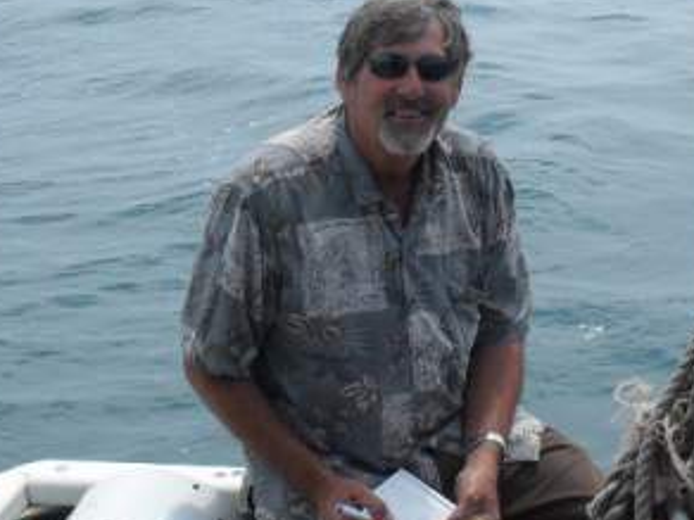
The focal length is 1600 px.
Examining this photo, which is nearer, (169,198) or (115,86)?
(169,198)

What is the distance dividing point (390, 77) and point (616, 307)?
6467 millimetres

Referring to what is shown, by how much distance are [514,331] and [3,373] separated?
6183 mm

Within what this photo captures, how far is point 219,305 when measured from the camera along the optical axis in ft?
9.95

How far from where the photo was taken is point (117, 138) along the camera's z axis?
13.3 metres

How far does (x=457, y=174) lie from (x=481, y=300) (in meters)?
0.27

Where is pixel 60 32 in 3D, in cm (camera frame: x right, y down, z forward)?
(-291, -233, 1678)

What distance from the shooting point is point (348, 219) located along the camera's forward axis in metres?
3.12

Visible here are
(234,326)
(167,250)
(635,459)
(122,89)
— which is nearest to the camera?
(635,459)

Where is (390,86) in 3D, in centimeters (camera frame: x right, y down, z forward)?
(8, -33, 306)

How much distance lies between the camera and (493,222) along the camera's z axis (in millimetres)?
3332

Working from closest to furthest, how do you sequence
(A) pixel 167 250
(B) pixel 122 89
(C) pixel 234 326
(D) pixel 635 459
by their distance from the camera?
(D) pixel 635 459
(C) pixel 234 326
(A) pixel 167 250
(B) pixel 122 89

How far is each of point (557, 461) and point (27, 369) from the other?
6259 mm

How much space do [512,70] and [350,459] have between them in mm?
11440

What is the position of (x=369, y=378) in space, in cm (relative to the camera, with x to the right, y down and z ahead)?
(5, 23, 317)

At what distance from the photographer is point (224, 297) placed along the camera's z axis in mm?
3028

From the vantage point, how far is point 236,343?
306cm

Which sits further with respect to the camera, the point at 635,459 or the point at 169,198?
the point at 169,198

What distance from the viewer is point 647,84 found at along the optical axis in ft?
44.8

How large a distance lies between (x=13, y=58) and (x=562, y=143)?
617 cm

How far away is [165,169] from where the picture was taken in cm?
1246

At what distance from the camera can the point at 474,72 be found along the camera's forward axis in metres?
14.4

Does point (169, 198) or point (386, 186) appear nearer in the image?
point (386, 186)
